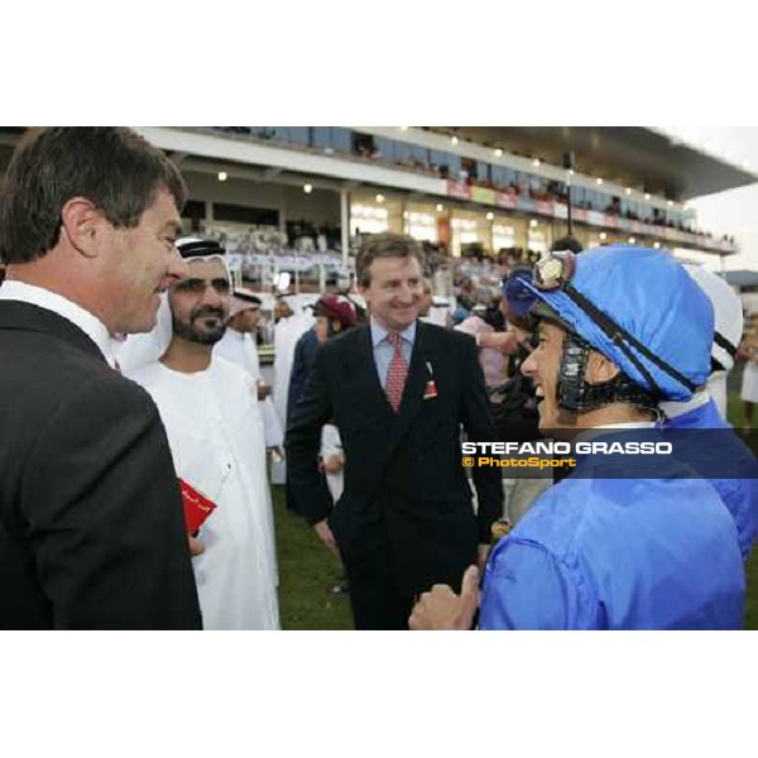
The estimated width of the man with striped tie at x=396, y=442 is 0.51 metres.
At full length, the eyeglasses measures close to 0.14 metres.
Between the man with striped tie at x=396, y=442 and the goggles on helmet, the one closer to the camera is the goggles on helmet.
